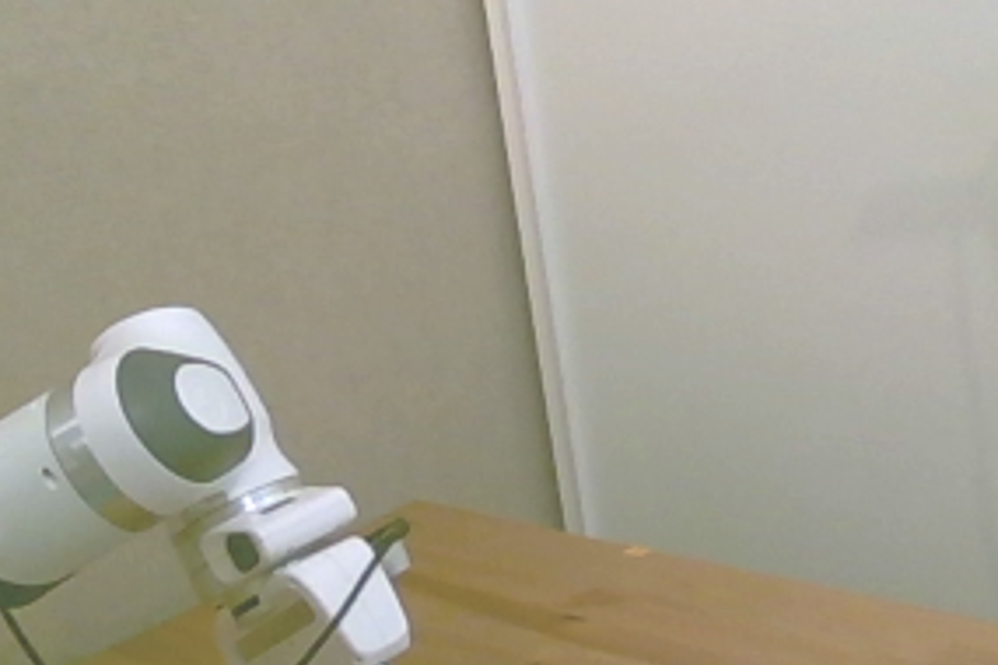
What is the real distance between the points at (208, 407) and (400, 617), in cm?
15.9
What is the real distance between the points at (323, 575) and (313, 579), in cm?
0.6
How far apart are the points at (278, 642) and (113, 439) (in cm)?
18.1
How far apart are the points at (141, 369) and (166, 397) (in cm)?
2.1
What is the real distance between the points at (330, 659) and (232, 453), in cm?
13.1
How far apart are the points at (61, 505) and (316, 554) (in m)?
0.138
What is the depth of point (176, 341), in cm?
82.1
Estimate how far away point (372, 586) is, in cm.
77.9
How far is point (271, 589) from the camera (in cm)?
79.5
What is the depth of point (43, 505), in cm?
73.5
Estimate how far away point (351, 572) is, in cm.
77.8
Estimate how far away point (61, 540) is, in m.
0.745
